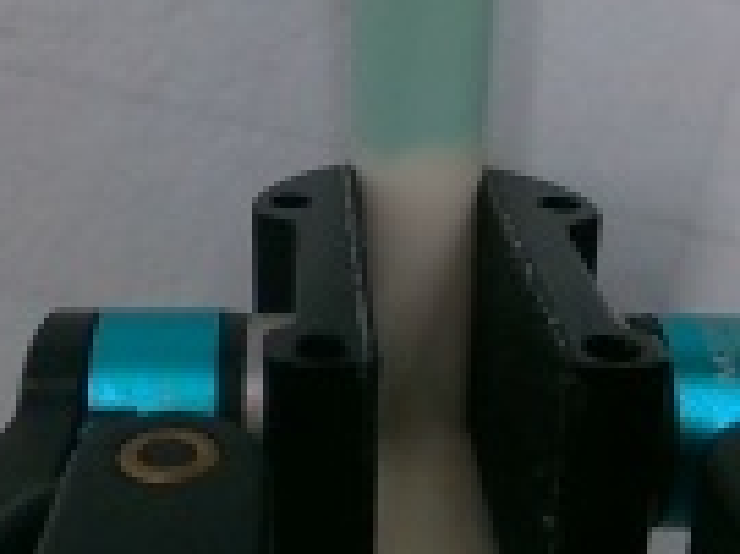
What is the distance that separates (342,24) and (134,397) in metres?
0.039

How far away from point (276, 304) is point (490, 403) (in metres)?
0.018

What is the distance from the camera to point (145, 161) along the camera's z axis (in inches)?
4.21

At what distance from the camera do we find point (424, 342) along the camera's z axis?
0.093 meters

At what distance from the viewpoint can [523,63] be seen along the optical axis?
0.101 metres

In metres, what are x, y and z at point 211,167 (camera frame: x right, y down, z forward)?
(-0.015, -0.010, 0.107)

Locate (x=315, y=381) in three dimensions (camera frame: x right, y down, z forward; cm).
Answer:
(-0.3, 0.6, 7.2)

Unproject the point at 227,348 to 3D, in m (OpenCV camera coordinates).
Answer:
(-0.010, 0.005, 0.079)

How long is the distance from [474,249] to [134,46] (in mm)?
36

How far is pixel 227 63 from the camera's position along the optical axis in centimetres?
10.5

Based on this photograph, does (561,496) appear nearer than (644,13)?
Yes

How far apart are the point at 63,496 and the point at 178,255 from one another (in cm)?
4.6

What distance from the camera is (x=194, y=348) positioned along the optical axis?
79mm

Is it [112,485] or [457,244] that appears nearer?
[112,485]

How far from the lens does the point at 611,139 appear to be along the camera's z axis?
10.6 cm

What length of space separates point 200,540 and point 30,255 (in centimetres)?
5.5

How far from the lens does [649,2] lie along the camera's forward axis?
10.4 centimetres

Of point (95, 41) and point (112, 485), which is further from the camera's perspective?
point (95, 41)

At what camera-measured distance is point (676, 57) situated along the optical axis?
4.12 inches

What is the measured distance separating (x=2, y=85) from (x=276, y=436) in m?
0.050

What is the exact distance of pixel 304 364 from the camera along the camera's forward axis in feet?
0.237
